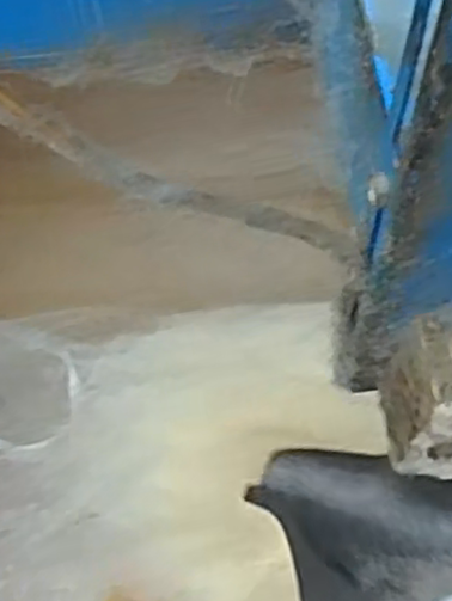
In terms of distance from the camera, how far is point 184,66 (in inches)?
17.12

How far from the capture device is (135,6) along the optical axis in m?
0.397

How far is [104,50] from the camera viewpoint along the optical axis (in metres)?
0.422

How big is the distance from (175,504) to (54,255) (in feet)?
0.806

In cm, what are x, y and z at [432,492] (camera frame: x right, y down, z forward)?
(10.2, 9.4, 42.2)

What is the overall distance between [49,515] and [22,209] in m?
0.257

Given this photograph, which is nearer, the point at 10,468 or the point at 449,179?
the point at 449,179

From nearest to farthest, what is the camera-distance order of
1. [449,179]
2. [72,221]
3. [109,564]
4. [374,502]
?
[449,179] < [374,502] < [109,564] < [72,221]

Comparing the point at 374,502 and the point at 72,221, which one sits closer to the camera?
the point at 374,502

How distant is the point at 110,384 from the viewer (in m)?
0.667

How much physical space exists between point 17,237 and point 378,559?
0.443m

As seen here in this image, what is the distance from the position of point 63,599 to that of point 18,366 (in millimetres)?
172

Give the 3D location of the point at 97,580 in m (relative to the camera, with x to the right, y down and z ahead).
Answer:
(-0.088, 0.190, 0.612)

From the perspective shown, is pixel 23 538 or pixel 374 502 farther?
pixel 23 538

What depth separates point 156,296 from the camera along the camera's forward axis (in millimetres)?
760

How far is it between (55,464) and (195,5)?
375 mm

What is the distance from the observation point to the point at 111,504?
62.9 cm

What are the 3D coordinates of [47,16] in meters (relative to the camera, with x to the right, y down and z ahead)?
(-0.087, -0.139, 0.397)

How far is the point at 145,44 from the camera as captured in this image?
420mm

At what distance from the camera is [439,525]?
0.414 m

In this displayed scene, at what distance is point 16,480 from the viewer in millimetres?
638

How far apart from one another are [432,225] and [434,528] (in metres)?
0.233

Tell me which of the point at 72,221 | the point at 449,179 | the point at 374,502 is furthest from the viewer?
the point at 72,221
